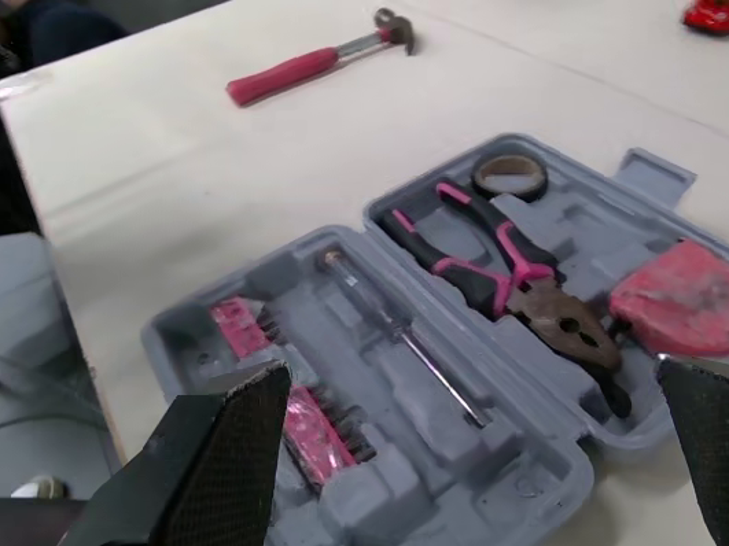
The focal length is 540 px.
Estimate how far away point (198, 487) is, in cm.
6.3
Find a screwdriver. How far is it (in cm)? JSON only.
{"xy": [363, 295], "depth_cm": 27.3}
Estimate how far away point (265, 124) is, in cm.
43.3
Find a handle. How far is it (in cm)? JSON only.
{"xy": [305, 67], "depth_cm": 46.6}
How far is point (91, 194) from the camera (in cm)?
40.4
